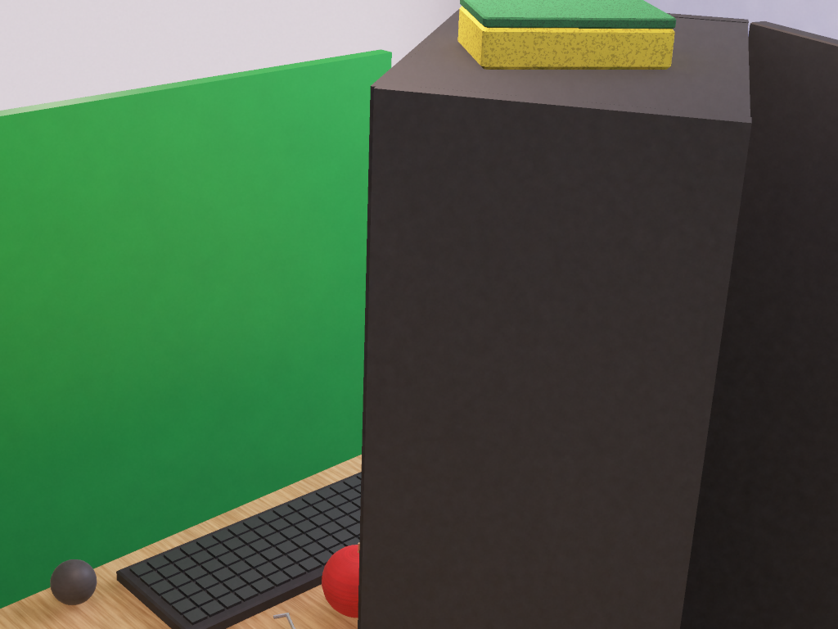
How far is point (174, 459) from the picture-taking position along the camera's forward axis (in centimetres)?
158.9

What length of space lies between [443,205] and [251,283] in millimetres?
907

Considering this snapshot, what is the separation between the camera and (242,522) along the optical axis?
4.455 feet

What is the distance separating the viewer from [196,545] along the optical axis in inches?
51.60

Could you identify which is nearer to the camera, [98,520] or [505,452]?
[505,452]

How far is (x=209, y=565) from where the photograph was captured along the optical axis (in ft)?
4.196

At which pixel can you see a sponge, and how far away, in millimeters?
(566, 34), 742 millimeters

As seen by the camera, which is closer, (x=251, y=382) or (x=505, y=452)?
(x=505, y=452)

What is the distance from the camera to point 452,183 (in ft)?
2.302

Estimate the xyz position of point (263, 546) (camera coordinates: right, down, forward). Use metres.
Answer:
(-0.156, 0.233, 1.312)

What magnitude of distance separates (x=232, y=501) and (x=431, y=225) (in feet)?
3.411

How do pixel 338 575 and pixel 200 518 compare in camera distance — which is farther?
pixel 200 518

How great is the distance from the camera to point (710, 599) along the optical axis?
1.060 m

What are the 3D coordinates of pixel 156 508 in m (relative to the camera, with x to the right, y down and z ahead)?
(-0.320, 0.236, 1.593)

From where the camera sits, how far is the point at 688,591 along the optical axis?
108.3 cm

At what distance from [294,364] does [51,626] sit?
1.813 feet

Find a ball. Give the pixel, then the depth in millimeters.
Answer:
(73, 582), 1217 millimeters

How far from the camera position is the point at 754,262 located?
951mm

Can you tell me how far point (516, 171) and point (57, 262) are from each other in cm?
82.1
